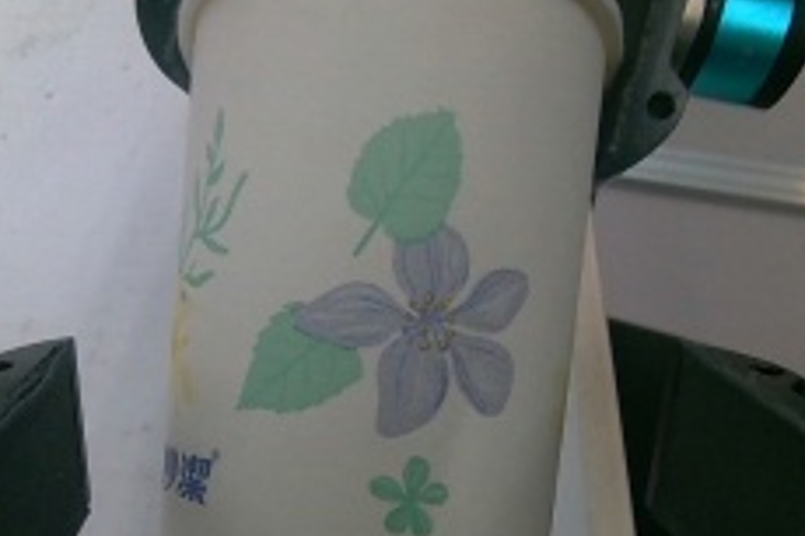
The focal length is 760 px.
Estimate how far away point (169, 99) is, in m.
0.30
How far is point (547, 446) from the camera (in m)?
0.10
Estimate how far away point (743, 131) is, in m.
1.19
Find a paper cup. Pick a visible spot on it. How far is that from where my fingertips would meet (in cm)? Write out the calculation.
Where the fingertips would meet: pixel (365, 424), depth ≈ 11.4 cm
Paper cup: pixel (400, 75), depth ≈ 8.6 cm
Forward = object depth - fingertip depth = 8.6 - 11.4 = -2.8 cm
Right of the fingertips ≈ 0.2 cm
Down from the fingertips ≈ -4.1 cm
Distance = √(forward² + right² + down²) = √((-2.8)² + 0.2² + (-4.1)²) = 5.0 cm
